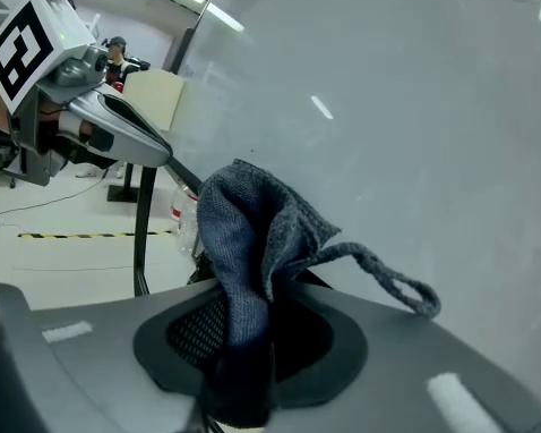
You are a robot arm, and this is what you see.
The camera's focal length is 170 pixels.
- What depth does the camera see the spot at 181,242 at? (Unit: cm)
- 101.1 cm.
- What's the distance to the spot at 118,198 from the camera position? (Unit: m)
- 1.076 m.
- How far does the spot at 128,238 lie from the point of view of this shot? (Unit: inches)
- 34.2 in.
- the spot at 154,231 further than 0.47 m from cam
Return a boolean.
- True
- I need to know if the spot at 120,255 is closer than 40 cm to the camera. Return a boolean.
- False
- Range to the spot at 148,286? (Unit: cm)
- 70.6 cm.
